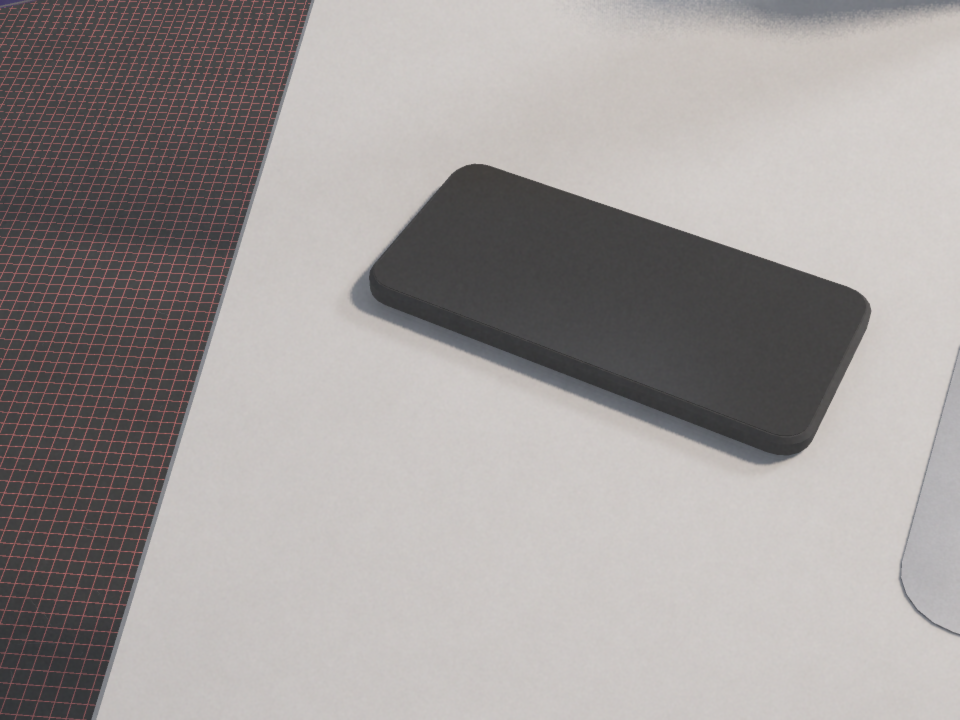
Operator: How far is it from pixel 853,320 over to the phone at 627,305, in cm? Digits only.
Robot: 7.2
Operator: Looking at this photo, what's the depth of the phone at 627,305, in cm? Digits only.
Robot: 44.6
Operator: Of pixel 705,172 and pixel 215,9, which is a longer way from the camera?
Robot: pixel 215,9
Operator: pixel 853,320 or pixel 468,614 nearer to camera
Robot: pixel 468,614
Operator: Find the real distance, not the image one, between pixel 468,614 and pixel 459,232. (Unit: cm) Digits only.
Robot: 14.6
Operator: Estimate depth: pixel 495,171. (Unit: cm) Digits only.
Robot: 49.2
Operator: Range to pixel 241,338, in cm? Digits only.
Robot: 44.9
